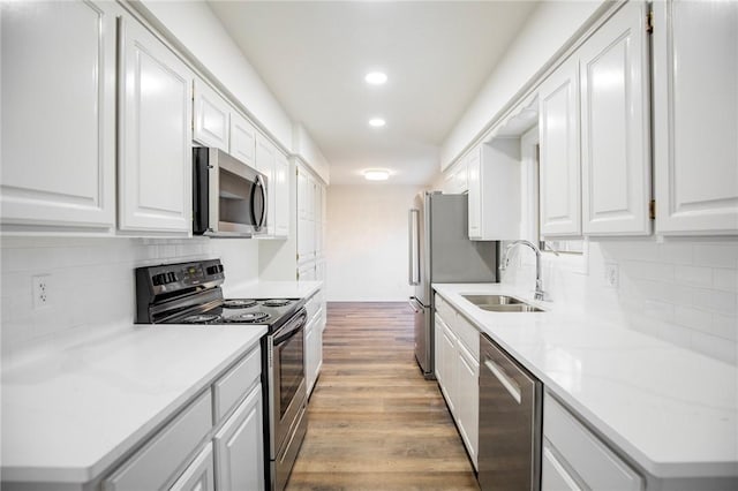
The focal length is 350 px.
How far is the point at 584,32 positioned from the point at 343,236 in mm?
6255

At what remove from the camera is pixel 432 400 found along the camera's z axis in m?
2.91

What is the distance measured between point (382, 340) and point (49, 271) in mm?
3796

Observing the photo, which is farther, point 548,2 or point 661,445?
point 548,2

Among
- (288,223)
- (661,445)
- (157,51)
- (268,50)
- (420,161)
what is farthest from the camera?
(420,161)

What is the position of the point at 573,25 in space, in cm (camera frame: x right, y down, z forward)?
(86, -92, 148)

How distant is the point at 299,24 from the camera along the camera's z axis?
2.01m

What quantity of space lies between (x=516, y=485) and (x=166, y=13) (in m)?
2.29

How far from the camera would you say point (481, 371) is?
1.76m

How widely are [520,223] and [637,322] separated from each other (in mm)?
1479

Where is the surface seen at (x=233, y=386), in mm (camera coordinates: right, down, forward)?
(-504, 526, 1314)

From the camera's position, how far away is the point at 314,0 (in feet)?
5.94

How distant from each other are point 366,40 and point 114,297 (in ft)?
6.41

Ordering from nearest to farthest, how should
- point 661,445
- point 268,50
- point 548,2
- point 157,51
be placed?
point 661,445 < point 157,51 < point 548,2 < point 268,50

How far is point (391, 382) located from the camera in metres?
3.27

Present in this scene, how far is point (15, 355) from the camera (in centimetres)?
111

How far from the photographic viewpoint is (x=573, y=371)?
43.3 inches

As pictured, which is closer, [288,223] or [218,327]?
[218,327]

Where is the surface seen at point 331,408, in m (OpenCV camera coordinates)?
(-0.29, 1.27, 2.76)

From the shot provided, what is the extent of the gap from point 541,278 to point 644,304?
0.94 metres

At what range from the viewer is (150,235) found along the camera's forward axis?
1356 mm

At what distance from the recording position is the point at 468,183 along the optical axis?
3320mm
